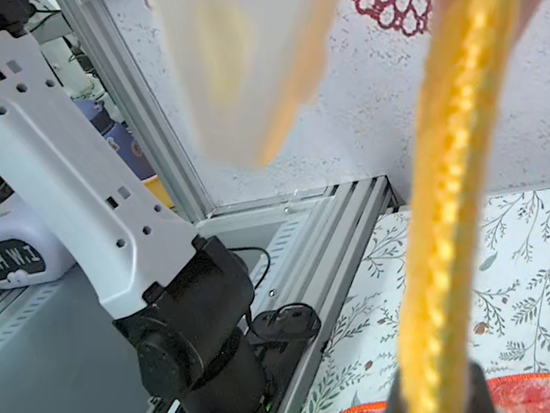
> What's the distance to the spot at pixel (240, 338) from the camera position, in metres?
~0.505 metres.
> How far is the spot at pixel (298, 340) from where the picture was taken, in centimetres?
~56.1 centimetres.
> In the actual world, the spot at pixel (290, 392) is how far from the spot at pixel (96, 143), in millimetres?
~257 millimetres.
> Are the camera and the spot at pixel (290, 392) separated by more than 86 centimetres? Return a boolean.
False
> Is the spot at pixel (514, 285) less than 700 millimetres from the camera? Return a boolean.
True
